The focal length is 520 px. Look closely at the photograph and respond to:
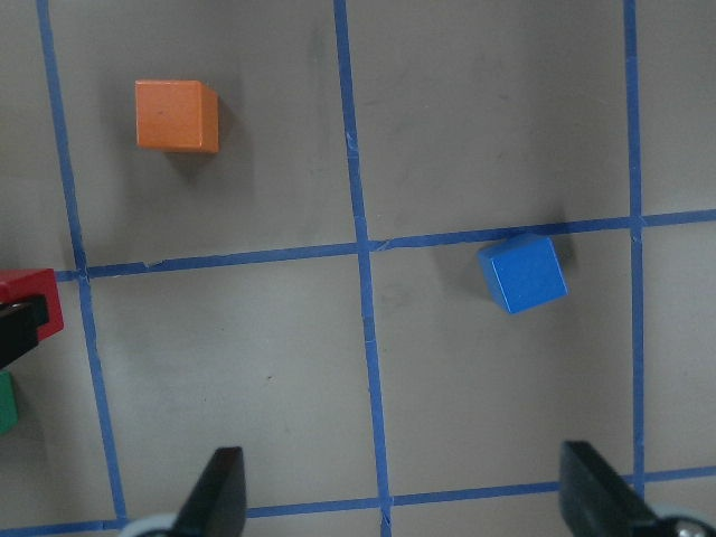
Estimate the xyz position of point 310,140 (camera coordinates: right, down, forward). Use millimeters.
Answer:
(-46, -105, 436)

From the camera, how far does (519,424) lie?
0.472 meters

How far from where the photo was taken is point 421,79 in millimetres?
430

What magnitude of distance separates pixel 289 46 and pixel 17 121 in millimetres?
237

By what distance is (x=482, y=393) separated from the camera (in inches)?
18.41

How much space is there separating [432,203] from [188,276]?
0.221 meters

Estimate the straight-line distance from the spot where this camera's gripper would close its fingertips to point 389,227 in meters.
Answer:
0.302

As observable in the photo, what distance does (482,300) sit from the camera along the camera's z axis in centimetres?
45.6

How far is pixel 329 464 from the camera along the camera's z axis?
475mm

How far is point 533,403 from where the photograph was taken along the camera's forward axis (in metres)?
0.469

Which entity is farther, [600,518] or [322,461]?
[322,461]

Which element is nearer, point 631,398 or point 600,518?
point 600,518

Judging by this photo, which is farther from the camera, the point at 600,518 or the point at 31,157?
the point at 31,157

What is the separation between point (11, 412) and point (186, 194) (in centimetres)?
25.2

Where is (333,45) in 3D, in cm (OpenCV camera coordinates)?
(-2.5, -18.1, 42.6)

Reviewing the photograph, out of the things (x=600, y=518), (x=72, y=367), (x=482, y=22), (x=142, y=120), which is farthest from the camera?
(x=72, y=367)

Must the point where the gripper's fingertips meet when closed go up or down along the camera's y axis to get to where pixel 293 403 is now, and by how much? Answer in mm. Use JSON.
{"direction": "down", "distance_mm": 65}

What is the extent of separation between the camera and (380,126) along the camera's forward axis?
43.5 centimetres

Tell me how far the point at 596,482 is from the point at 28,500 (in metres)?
0.538

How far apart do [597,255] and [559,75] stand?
6.17 inches

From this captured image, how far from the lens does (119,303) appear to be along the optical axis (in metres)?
0.453

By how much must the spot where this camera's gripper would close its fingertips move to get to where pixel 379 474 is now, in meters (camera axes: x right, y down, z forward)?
(0.003, 0.134, 0.318)

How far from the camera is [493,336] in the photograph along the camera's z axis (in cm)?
46.0

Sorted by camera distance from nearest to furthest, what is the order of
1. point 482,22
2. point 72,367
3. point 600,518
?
point 600,518, point 482,22, point 72,367

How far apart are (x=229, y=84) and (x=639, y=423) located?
1.543 ft

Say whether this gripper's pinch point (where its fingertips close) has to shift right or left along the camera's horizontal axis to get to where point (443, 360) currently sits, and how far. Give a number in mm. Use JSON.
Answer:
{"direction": "right", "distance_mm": 60}

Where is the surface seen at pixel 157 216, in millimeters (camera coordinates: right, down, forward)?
(-178, -42, 443)
